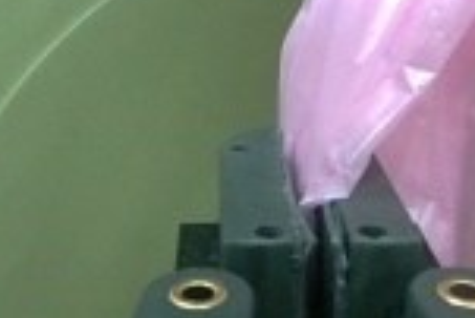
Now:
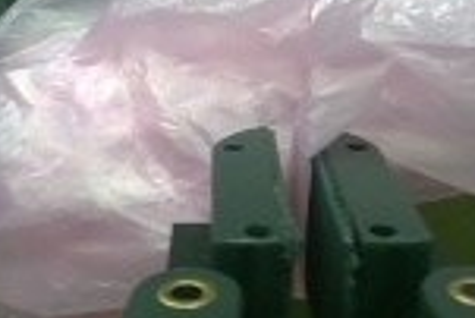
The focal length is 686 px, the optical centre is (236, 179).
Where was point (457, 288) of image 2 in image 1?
on the gripper
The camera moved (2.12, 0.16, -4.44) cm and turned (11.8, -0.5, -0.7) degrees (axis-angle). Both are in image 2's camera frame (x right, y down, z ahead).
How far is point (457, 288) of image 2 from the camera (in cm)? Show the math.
Match in image 1: it moves with the camera, so can't triangulate
Depth ≈ 7.7 cm
